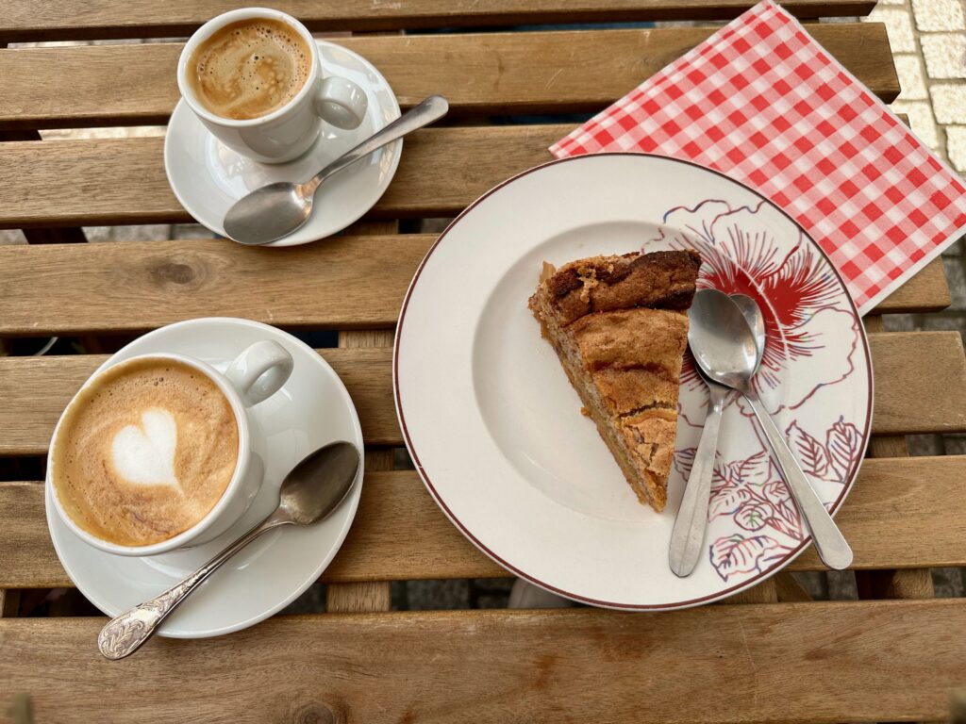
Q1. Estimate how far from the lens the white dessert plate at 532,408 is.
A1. 46.2 cm

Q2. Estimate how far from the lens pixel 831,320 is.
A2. 45.1 cm

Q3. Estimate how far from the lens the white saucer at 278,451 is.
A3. 44.0 cm

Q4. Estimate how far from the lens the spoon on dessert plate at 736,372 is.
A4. 44.9 cm

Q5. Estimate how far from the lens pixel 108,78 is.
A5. 51.2 cm

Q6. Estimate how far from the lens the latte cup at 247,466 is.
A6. 39.6 cm

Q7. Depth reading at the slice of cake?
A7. 46.2 cm

